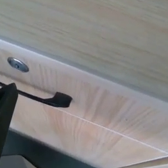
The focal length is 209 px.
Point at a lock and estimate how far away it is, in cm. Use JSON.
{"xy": [17, 64], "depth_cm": 21.4}
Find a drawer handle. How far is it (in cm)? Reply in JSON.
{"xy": [60, 100], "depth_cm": 24.6}
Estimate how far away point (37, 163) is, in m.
1.00
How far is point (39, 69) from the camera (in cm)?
20.7
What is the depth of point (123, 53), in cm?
19.5
